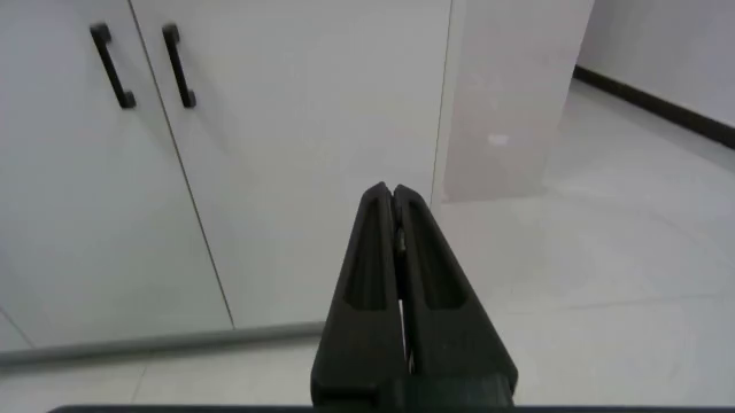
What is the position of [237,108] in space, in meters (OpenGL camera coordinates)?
(-0.175, 0.139, -0.518)

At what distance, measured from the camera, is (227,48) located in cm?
47.2

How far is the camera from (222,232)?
641 mm

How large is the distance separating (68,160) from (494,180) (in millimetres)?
1197

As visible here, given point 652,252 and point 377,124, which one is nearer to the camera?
point 377,124

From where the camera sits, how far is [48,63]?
462mm

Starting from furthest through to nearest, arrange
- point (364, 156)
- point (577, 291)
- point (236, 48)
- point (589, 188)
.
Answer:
point (589, 188)
point (577, 291)
point (364, 156)
point (236, 48)

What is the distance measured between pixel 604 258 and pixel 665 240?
0.731 ft

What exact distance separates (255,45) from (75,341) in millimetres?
724

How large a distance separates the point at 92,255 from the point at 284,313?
0.36 meters

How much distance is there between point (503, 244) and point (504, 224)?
0.09 meters

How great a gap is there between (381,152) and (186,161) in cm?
29.3

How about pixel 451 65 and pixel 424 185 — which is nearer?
pixel 451 65

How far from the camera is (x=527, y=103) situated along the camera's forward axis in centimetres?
118.6

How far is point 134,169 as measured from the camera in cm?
55.7

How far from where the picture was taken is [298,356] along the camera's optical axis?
820mm

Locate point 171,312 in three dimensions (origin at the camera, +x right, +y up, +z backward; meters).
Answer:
(-0.383, -0.207, -0.746)

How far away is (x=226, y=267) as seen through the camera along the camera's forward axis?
69.0 centimetres

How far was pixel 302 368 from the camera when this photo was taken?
0.80 m

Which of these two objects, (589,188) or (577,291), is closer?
(577,291)

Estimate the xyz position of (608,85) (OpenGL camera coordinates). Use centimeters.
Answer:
(124.2, 62.8, -187.8)

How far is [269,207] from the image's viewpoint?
62.0 centimetres

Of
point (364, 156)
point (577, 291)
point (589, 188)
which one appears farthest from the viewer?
point (589, 188)
